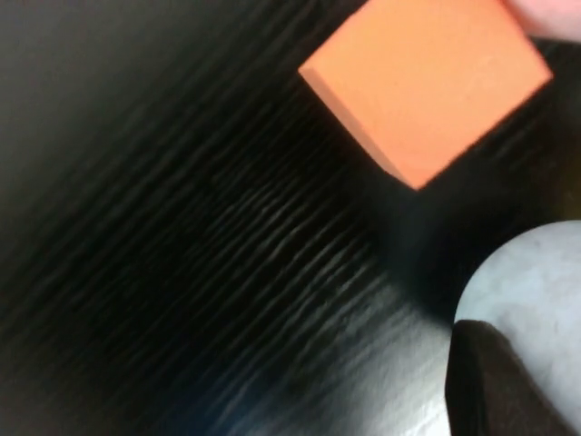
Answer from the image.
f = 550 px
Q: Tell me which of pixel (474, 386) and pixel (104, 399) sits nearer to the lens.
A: Pixel (474, 386)
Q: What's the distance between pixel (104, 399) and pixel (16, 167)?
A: 0.081 meters
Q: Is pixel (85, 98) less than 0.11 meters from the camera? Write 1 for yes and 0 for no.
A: 0
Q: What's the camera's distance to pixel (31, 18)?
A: 0.166 meters
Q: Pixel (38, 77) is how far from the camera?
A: 0.170 meters
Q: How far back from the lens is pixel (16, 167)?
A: 0.176 meters
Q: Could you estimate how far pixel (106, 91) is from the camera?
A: 0.172 meters
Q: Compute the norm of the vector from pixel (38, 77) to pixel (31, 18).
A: 0.017 meters
